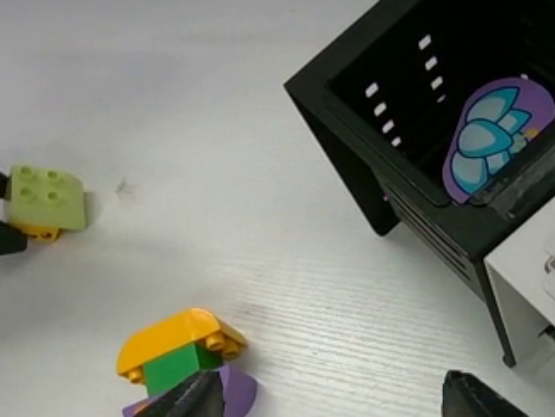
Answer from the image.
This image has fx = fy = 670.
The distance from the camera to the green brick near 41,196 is 41.6 cm.
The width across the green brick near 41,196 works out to 4.6 cm.
